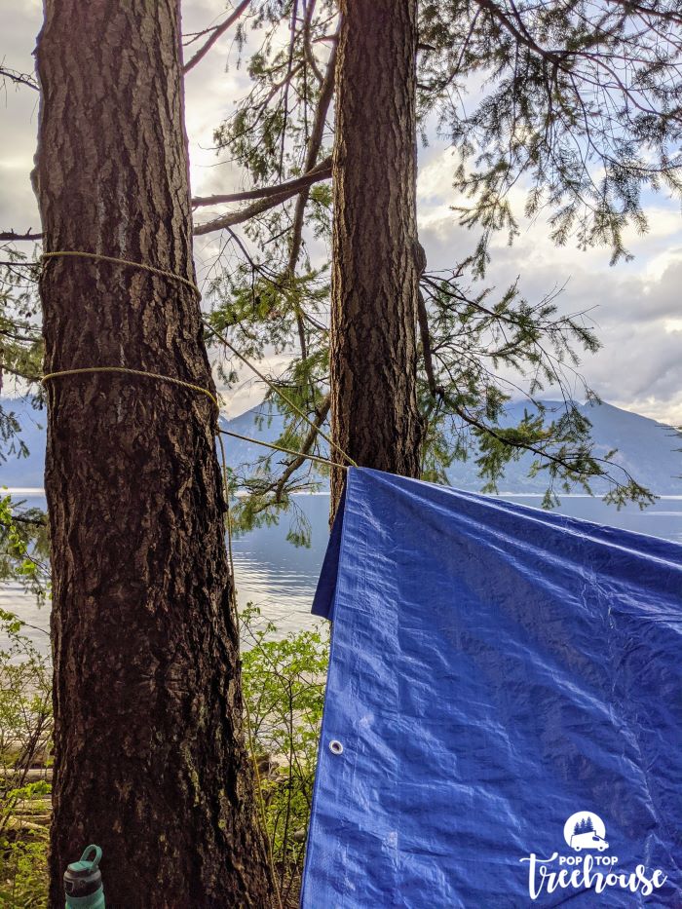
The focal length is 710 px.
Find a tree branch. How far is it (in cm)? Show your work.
Pixel: (271, 190)
Endpoints: (192, 207), (330, 172)
Size in pixels = √((330 - 192)² + (207 - 172)²) = 142 px
Actual size ≈ 52.1 cm
Distance from the camera = focal length × actual size / size in pixels = 710 × 52.1 / 142 = 260.5 cm
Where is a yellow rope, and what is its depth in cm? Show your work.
Pixel: (231, 561)
Endpoints: (149, 374), (278, 900)
Size in pixels = √((278 - 149)² + (900 - 374)²) = 542 px
Actual size ≈ 99.4 cm
Distance from the camera = focal length × actual size / size in pixels = 710 × 99.4 / 542 = 130.2 cm
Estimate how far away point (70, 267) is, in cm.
129.5
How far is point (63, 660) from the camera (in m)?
1.26
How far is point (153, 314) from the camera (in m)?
1.32
